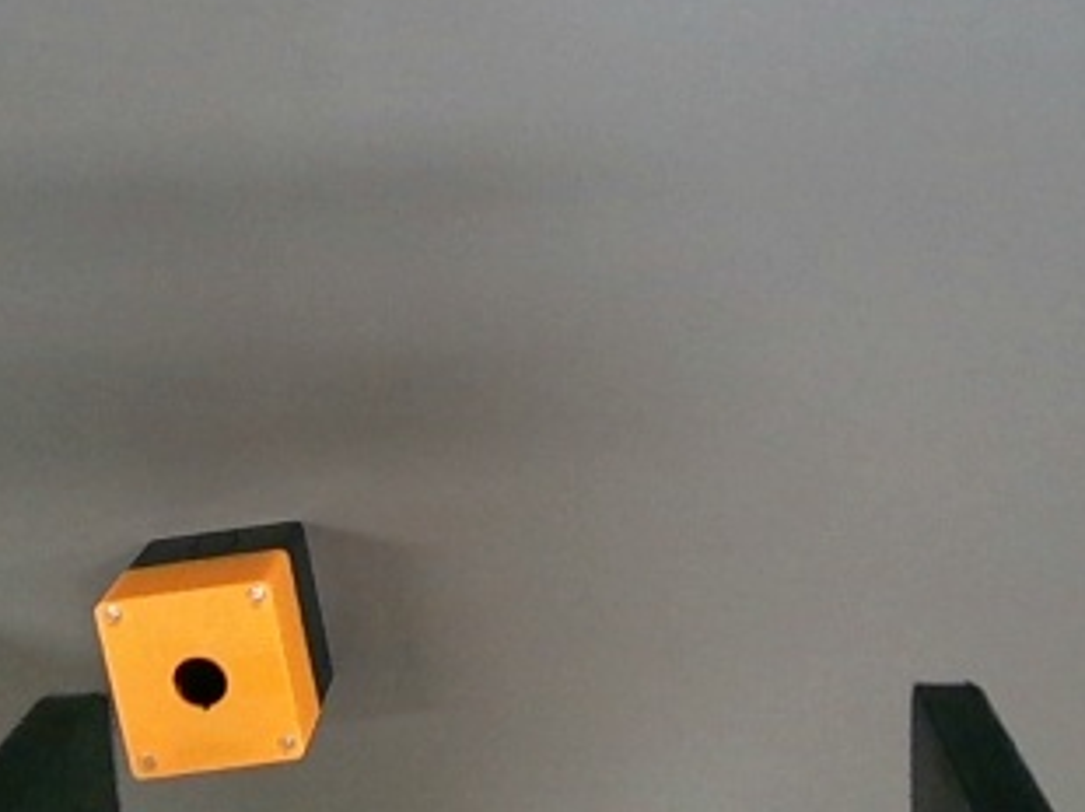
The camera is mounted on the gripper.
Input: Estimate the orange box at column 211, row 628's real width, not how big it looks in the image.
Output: The orange box at column 211, row 628: about 8.6 cm.
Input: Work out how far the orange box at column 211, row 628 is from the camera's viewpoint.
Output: It's roughly 53.2 cm from the lens.
